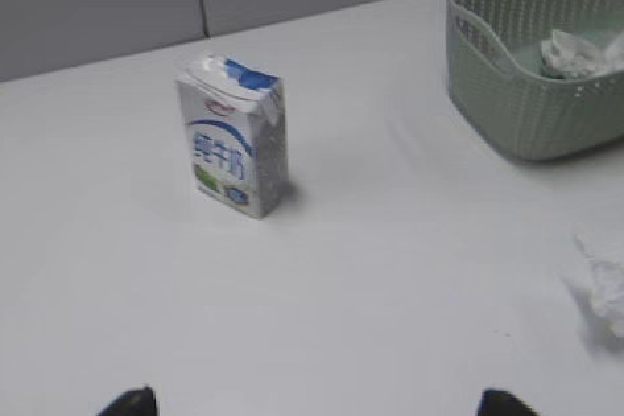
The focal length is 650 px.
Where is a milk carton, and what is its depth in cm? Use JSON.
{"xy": [234, 106], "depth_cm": 40.5}
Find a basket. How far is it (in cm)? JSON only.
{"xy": [534, 116], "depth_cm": 45.0}
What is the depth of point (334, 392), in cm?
39.6
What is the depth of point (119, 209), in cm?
48.1
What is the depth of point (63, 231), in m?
0.469
